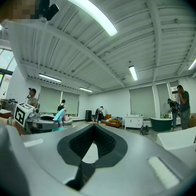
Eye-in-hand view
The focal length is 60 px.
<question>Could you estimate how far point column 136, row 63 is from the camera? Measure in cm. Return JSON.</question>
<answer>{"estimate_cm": 188.7}</answer>
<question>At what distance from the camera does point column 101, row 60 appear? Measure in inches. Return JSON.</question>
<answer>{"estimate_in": 71.4}</answer>
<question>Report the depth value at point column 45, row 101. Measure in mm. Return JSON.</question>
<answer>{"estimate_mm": 3495}</answer>
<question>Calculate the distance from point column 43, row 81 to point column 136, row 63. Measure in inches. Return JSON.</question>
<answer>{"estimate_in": 223.5}</answer>
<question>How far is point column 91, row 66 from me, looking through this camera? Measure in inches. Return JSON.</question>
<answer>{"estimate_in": 88.7}</answer>
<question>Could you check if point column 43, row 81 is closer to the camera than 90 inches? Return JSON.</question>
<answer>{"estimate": false}</answer>
